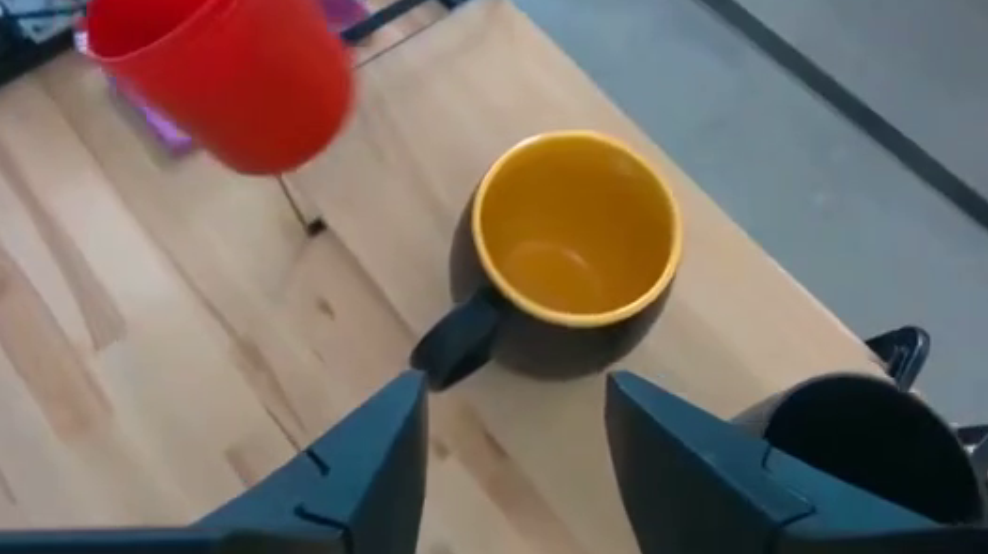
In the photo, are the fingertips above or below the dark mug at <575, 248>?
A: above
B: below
B
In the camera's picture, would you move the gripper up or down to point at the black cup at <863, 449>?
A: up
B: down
B
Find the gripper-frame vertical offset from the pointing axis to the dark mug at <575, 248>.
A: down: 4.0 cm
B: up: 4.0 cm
A
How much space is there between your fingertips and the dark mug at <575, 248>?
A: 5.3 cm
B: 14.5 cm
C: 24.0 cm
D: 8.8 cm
C
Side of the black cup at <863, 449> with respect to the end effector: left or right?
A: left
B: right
B
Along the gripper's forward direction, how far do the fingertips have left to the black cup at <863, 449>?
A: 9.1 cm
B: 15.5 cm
A
